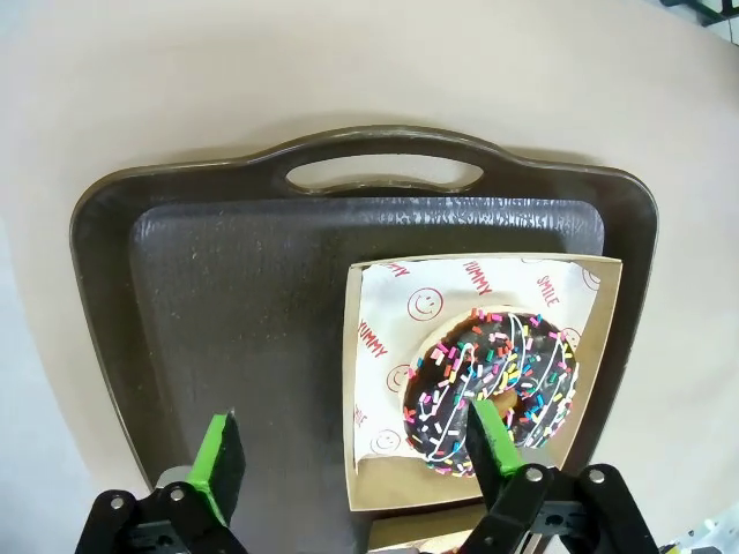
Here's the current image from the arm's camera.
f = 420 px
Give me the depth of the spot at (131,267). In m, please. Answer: That's 0.186 m.
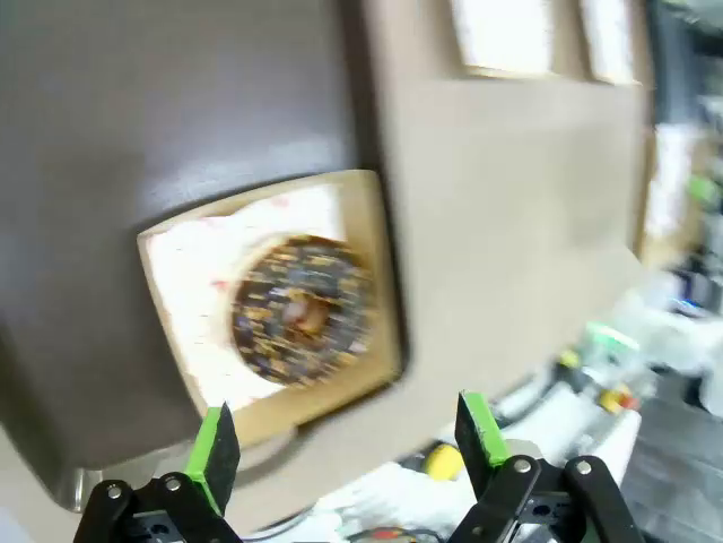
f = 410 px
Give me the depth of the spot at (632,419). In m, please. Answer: That's 0.966 m.
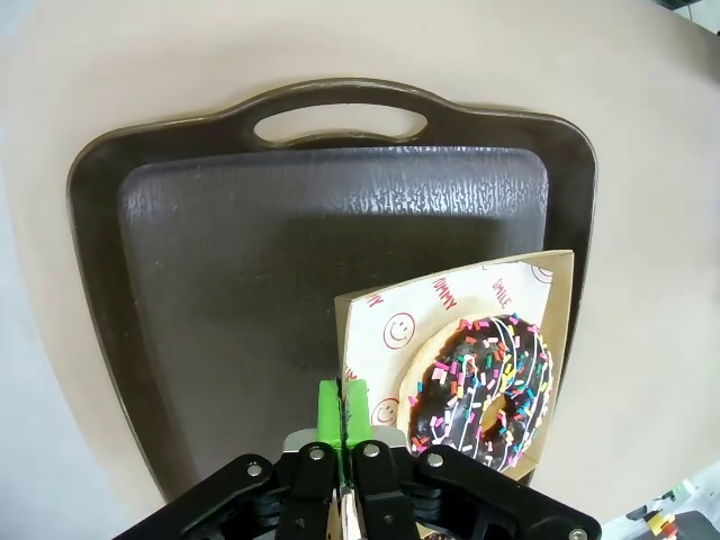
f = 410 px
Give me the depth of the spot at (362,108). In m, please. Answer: That's 0.196 m.
